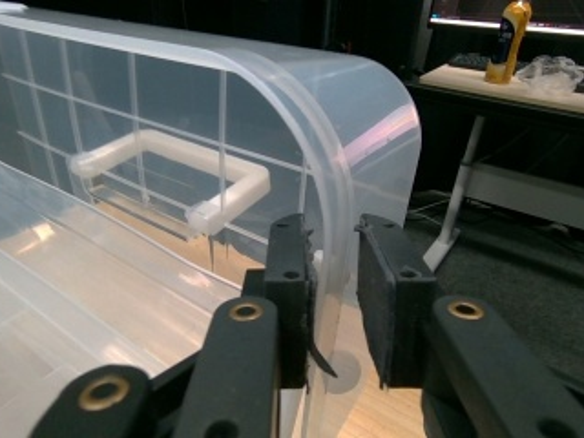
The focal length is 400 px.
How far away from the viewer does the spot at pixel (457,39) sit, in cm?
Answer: Roughly 137.4 centimeters.
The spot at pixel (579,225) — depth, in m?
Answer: Roughly 1.352 meters.
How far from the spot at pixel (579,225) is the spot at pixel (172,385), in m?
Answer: Roughly 1.644 meters.
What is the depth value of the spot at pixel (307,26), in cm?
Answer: Roughly 156.8 centimeters.
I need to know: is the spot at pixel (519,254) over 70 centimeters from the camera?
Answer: Yes.
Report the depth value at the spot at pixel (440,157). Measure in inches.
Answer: Roughly 72.9 inches.
